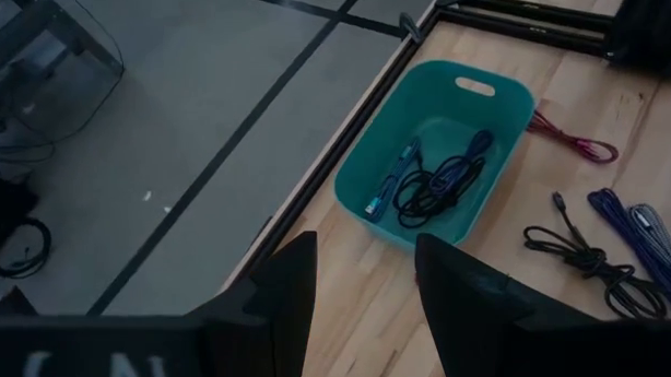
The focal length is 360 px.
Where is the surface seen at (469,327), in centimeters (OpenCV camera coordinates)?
(2.8, 2.9, 7.3)

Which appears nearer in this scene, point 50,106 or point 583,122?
point 583,122

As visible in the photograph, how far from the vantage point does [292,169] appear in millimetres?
1674

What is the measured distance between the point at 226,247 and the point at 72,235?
3.042 ft

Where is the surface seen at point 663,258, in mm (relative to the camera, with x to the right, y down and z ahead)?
(411, 87, 432)

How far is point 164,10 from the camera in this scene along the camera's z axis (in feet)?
8.630

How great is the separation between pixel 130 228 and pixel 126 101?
951 millimetres

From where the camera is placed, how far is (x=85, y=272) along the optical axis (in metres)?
1.715

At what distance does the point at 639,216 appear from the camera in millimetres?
461

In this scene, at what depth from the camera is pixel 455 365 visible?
0.080 metres

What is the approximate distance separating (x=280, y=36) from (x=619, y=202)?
2.053 metres

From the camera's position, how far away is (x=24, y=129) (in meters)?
2.378

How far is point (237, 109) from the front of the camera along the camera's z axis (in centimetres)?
195.5

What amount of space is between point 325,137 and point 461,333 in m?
1.661

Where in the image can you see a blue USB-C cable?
(448, 177)

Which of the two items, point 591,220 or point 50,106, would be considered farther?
point 50,106

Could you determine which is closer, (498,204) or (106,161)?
(498,204)

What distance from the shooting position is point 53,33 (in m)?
2.395
